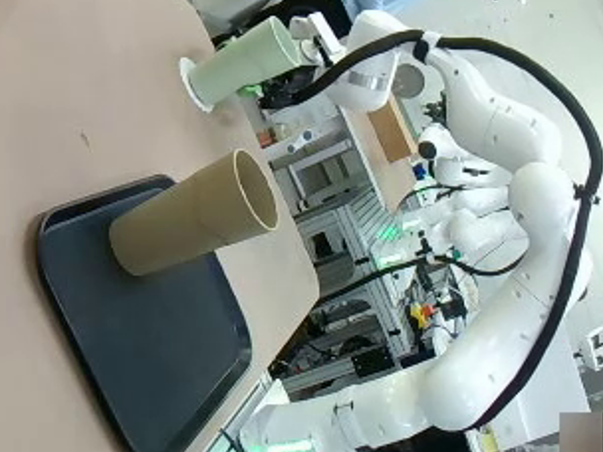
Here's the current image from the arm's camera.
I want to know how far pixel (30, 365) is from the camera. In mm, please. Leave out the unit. 535
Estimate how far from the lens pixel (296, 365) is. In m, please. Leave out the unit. 2.755
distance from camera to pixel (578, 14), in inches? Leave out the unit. 184.5
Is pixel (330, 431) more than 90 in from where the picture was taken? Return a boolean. false
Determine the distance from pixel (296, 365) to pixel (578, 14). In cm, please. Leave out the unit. 343.6
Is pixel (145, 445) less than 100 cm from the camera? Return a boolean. true
